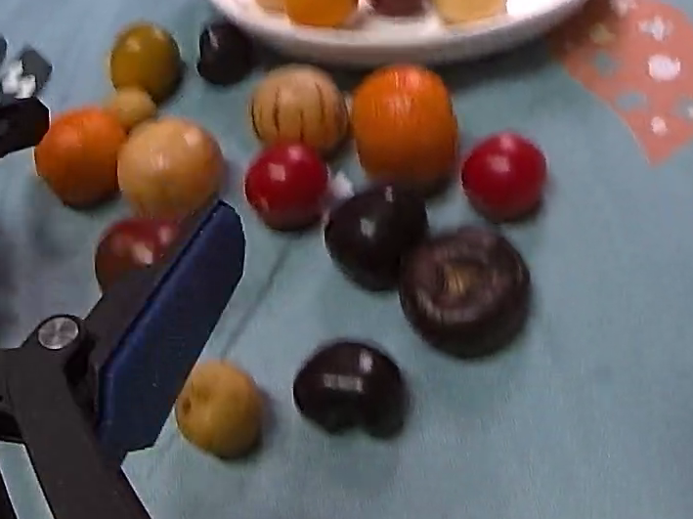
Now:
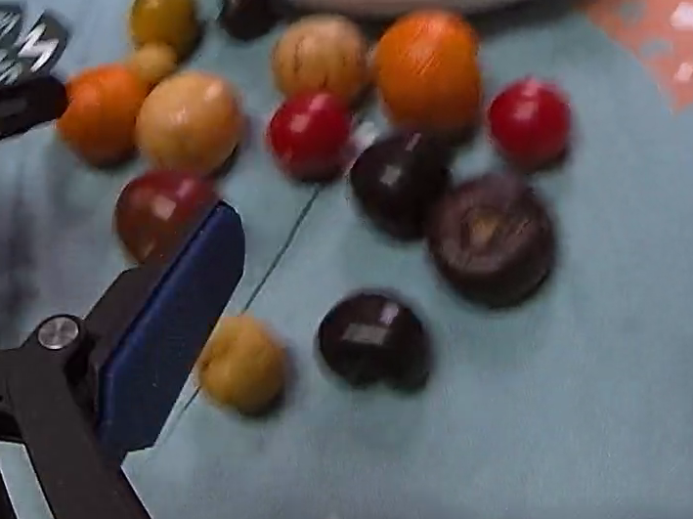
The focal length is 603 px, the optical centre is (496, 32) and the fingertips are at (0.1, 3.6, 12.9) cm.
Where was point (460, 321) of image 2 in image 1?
[436, 370]
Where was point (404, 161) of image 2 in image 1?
[381, 213]
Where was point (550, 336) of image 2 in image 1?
[525, 384]
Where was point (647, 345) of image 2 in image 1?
[620, 392]
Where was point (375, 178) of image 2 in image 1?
[353, 229]
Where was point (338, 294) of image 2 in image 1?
[315, 343]
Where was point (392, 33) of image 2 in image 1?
[368, 85]
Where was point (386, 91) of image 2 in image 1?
[362, 143]
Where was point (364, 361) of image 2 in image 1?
[340, 409]
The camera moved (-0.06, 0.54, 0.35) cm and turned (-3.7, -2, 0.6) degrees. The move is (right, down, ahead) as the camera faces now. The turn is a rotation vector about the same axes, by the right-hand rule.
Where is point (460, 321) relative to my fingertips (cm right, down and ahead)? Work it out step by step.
Match in image 1: (436, 370)
Lens distortion: too large to triangulate
Depth by eye ≈ 16.5 cm
Right of the camera ≈ -1.1 cm
Down from the camera ≈ 8.6 cm
From the fingertips = (right, down, depth) − fingertips = (-1.1, 8.6, 16.5) − (0.1, 3.6, 12.9) = (-1.2, 5.0, 3.6) cm
If I closed now, would that point be between the fingertips? no
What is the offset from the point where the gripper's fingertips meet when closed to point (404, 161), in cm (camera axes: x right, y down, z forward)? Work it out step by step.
Match in image 1: (381, 213)
Lens distortion: too large to triangulate
Depth by eye ≈ 18.9 cm
Right of the camera ≈ -3.0 cm
Down from the camera ≈ 4.2 cm
From the fingertips = (right, down, depth) − fingertips = (-3.0, 4.2, 18.9) − (0.1, 3.6, 12.9) = (-3.1, 0.6, 6.0) cm
If I closed now, would that point be between the fingertips? no
